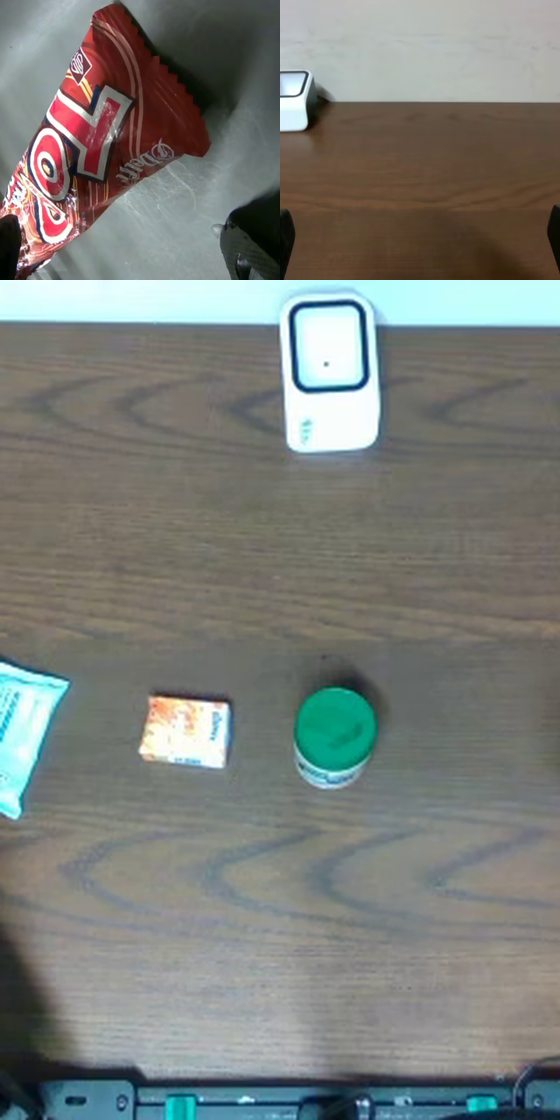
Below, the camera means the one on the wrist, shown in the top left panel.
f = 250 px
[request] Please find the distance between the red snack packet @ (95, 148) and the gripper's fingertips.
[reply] 0.04 m
